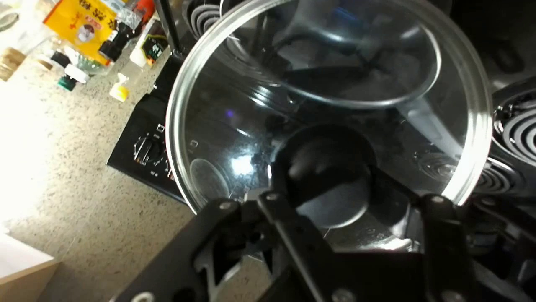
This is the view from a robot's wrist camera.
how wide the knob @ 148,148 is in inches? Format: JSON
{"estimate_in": 2.1}
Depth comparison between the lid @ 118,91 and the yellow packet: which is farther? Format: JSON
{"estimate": "lid"}
